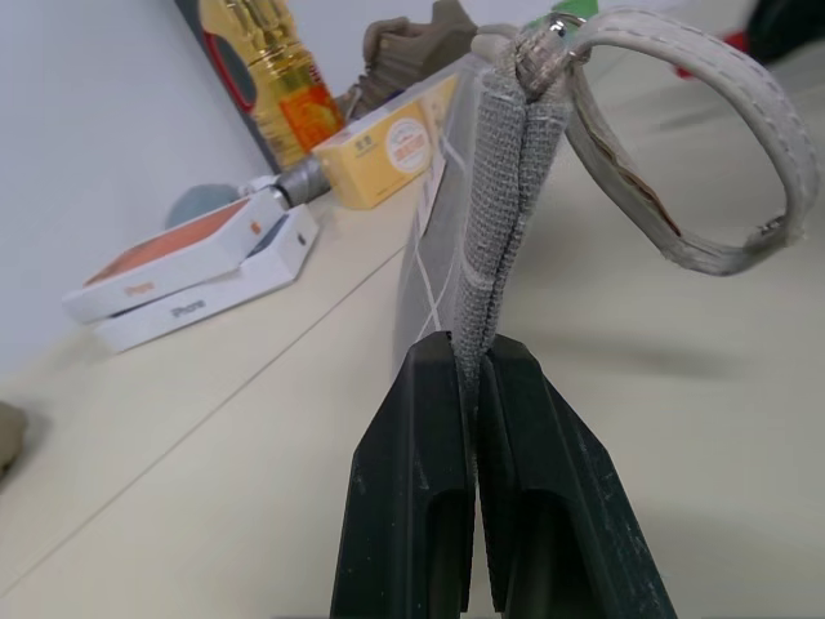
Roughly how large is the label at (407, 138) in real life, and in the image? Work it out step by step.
True span ~ 4.7 cm
Endpoints: (407, 117), (407, 173)
Span in the image = 173 - 117 = 56 px
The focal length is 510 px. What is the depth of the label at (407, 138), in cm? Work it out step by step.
Distance from the camera = focal length * true span / span in the image = 510 * 4.7 / 56 = 42.8 cm
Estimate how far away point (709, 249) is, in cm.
8.9
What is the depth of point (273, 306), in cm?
35.4
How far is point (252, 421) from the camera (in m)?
0.243
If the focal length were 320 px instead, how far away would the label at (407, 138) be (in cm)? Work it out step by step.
Distance from the camera = focal length * true span / span in the image = 320 * 4.7 / 56 = 26.9 cm
